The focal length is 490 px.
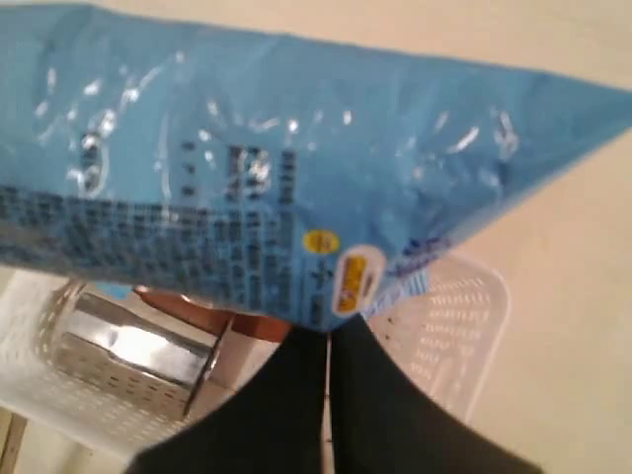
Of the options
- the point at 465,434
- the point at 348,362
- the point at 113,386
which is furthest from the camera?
the point at 113,386

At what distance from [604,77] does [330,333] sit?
1.183 ft

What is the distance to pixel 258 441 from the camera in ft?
0.198

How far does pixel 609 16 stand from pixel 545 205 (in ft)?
0.525

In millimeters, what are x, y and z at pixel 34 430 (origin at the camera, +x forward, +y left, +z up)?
(304, 174, -132)

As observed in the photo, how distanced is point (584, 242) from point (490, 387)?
12.0cm

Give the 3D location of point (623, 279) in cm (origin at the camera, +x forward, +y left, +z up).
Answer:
(33.9, -21.3, -4.4)

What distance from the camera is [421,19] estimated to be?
1.194 ft

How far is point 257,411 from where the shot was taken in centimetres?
7.0

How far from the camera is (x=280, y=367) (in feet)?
0.278

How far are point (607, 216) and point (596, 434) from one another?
0.147 metres

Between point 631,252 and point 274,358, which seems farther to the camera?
point 631,252

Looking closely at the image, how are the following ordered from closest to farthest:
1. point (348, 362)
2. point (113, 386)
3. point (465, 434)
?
point (465, 434) < point (348, 362) < point (113, 386)

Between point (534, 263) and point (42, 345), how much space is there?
0.325 meters

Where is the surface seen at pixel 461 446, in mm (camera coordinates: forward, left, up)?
(61, -18, -29)

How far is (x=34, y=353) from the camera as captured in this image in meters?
0.306

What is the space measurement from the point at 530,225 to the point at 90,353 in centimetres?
30.0

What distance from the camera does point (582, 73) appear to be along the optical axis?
0.363m

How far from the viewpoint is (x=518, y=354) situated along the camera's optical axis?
12.87 inches

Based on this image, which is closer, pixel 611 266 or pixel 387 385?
pixel 387 385

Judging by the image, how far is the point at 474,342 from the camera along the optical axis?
0.326 meters

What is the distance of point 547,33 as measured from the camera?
368 mm
